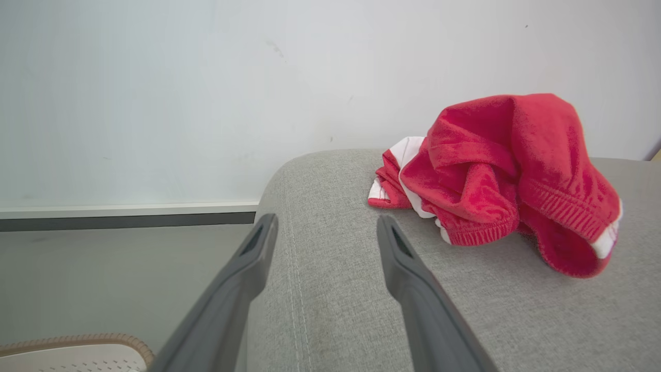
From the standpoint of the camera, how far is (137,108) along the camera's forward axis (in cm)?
47.8

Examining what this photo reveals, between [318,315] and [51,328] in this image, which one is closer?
[318,315]

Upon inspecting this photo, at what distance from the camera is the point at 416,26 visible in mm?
487

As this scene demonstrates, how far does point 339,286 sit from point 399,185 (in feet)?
0.37

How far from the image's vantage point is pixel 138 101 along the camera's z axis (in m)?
0.47

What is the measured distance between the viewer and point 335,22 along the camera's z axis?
45.8 cm

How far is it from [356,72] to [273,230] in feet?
1.69

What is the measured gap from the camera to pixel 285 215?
0.863 feet

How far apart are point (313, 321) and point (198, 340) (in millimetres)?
125

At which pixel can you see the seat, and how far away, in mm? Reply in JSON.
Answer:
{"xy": [320, 289], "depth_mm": 186}

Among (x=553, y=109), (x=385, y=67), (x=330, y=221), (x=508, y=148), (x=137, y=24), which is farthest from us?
(x=385, y=67)

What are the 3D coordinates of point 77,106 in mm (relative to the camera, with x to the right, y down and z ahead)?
(-476, -190, 452)

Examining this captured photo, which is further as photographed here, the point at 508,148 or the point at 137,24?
the point at 137,24

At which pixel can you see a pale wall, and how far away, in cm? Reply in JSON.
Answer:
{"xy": [154, 103], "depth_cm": 47.8}

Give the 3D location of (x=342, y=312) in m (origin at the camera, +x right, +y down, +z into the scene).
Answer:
(0.009, 0.071, 0.168)

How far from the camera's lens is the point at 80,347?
0.29 m

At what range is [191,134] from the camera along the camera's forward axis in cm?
52.9

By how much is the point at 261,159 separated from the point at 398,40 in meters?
0.39

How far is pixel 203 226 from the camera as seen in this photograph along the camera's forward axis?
67.2 centimetres
